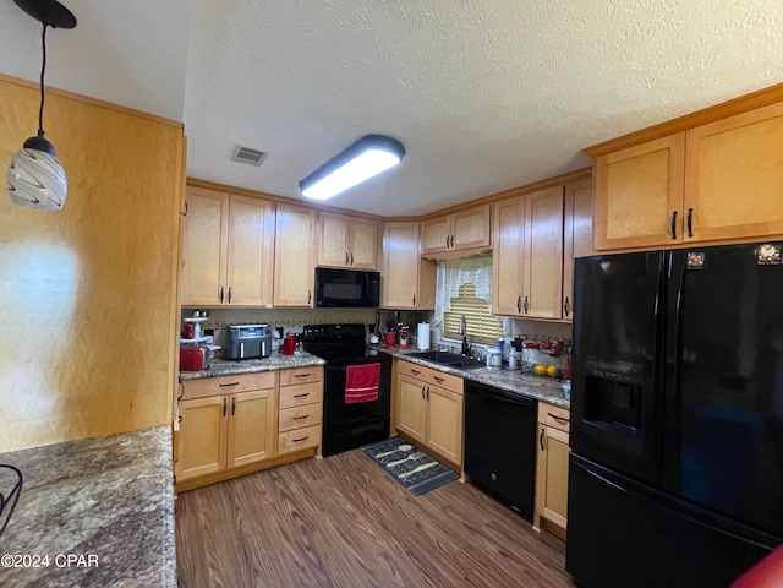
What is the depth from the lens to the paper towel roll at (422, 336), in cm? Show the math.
Edge pixels: (424, 321), (423, 351)
Real size across the line of sight ≈ 32.0 cm
Size in the image = sqrt((424 - 423)^2 + (351 - 321)^2) = 30 px
Focal length ≈ 330 px
Distance from the camera = focal length * real size / size in the image = 330 * 32.0 / 30 = 352.0 cm
